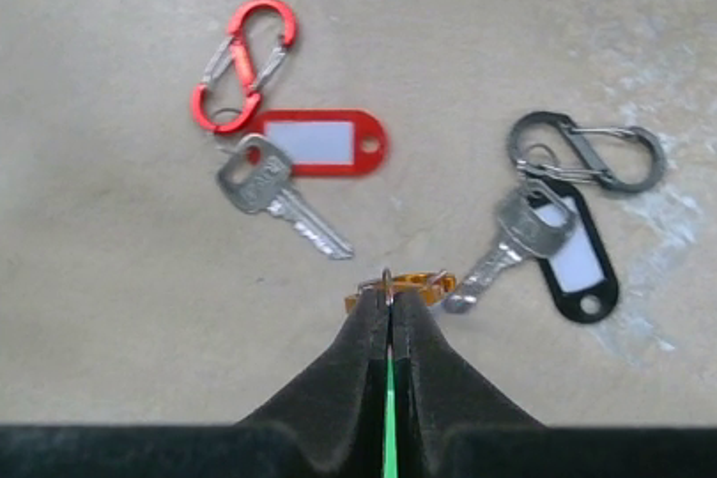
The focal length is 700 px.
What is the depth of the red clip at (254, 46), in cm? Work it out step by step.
Physical size ≈ 5.0 cm
Edge pixels: (211, 129), (278, 0)
Size in the image = sqrt((278 - 211)^2 + (129 - 0)^2) = 145 px
Distance = focal length * physical size / size in the image = 700 * 5.0 / 145 = 24.1 cm
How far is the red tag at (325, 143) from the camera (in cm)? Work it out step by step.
Physical size ≈ 3.9 cm
Edge pixels: (275, 143), (388, 143)
Size in the image = 388 - 275 = 113 px
Distance = focal length * physical size / size in the image = 700 * 3.9 / 113 = 24.2 cm
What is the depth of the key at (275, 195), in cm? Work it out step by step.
Physical size ≈ 5.2 cm
Edge pixels: (233, 153), (340, 259)
Size in the image = sqrt((340 - 233)^2 + (259 - 153)^2) = 151 px
Distance = focal length * physical size / size in the image = 700 * 5.2 / 151 = 24.1 cm
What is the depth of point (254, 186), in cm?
23.6
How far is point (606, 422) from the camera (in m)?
0.23
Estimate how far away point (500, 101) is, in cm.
23.7
